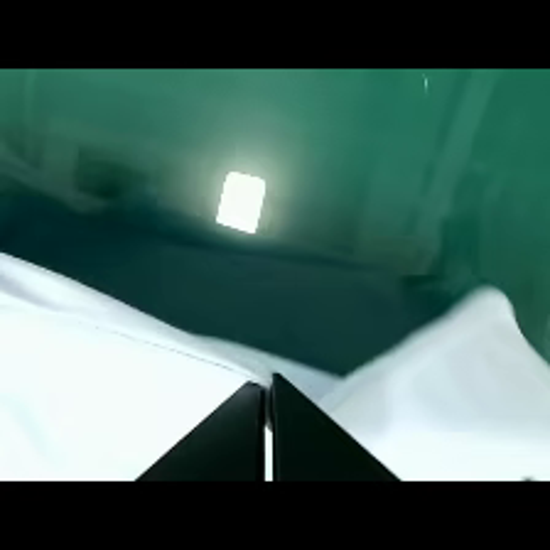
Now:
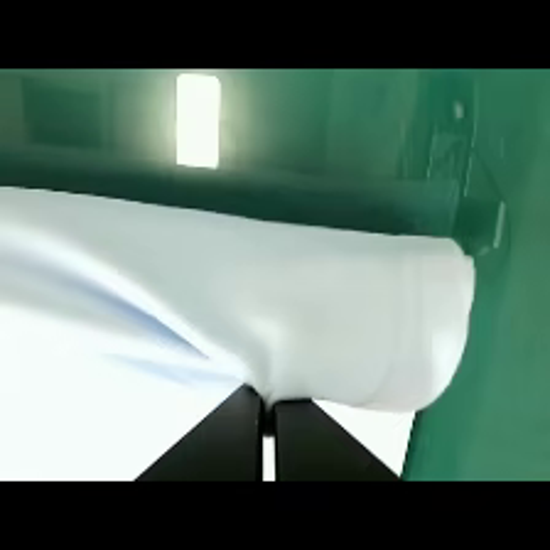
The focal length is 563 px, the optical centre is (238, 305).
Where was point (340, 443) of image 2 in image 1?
on the gripper
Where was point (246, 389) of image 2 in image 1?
on the gripper
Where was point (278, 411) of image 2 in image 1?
on the gripper
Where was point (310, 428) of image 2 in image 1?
on the gripper
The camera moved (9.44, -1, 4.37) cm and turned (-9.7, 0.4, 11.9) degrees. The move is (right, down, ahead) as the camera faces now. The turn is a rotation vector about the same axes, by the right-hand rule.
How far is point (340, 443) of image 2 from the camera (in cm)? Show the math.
In image 1: it moves with the camera, so can't triangulate
Depth by eye ≈ 11.8 cm
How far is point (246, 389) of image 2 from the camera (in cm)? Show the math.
In image 1: it moves with the camera, so can't triangulate
Depth by eye ≈ 15.3 cm
